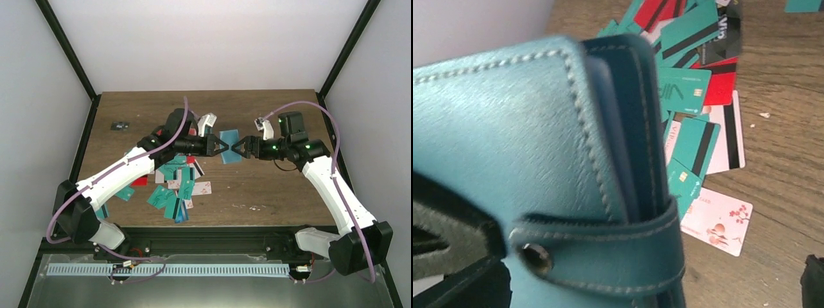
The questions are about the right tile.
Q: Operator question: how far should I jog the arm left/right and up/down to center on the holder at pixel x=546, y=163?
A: left 3 cm; up 3 cm
